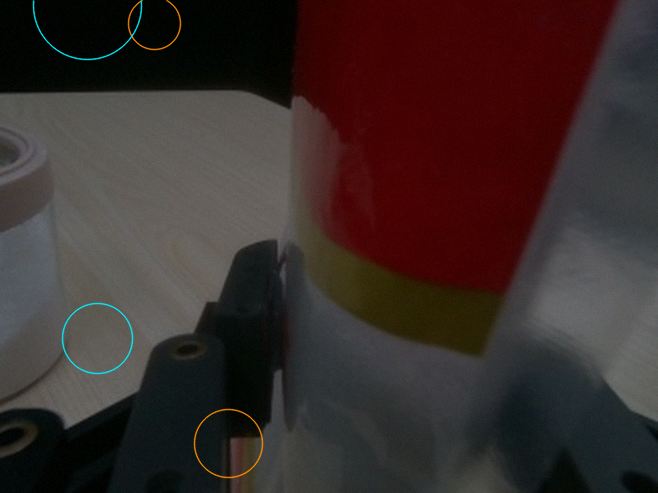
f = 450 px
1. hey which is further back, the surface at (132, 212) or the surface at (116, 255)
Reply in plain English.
The surface at (132, 212) sits farther back.
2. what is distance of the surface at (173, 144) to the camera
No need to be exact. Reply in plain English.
18 inches.
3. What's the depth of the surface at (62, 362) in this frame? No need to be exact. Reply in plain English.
Somewhere near 8 inches.
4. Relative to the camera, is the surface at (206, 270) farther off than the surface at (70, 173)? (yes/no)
no
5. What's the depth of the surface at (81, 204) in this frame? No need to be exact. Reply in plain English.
Around 13 inches.
